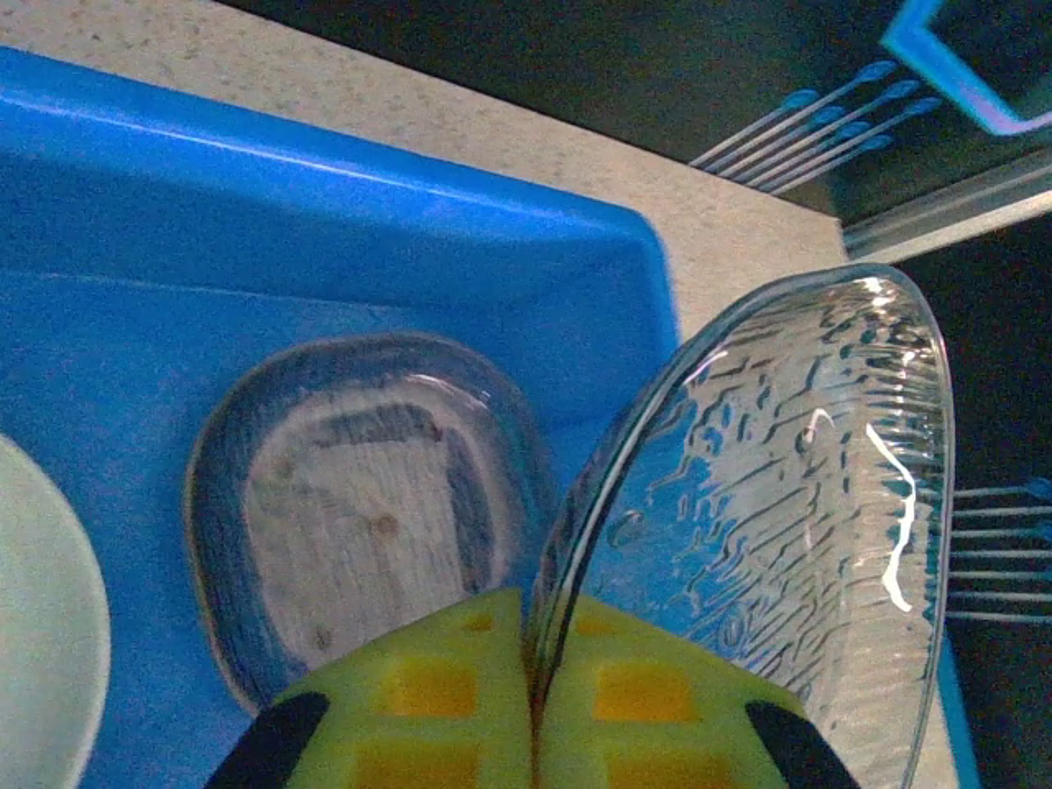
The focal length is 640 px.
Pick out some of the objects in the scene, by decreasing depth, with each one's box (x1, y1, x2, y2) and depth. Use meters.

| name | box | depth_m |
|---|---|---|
| blue plastic bin | [0, 49, 677, 787] | 0.188 |
| white bowl | [0, 436, 110, 787] | 0.157 |

